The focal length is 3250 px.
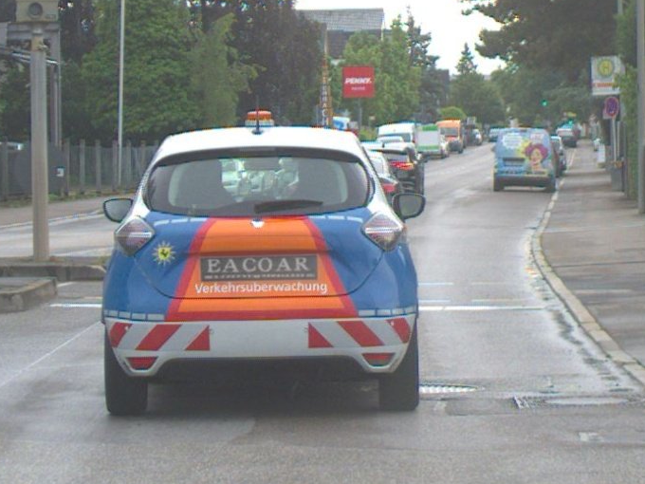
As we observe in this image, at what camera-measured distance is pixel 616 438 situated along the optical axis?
624 inches

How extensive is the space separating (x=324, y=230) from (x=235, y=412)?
1.06 meters

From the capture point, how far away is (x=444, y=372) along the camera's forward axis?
19.7 m

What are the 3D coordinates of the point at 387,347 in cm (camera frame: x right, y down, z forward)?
(33, 54, 1666)

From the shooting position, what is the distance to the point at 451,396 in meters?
18.2

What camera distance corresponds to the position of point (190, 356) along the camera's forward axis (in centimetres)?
1660

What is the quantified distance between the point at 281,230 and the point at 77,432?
4.80 feet

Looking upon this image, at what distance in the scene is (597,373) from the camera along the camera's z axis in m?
19.7

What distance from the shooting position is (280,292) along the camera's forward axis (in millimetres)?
16606

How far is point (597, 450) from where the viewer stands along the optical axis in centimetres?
1536

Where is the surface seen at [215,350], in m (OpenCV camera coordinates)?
(-0.54, 0.55, 16.56)

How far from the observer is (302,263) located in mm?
16635

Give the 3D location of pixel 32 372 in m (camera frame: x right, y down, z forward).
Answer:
(-1.76, 0.79, 19.68)

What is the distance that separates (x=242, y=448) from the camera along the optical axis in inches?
605

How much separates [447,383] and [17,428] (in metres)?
3.55
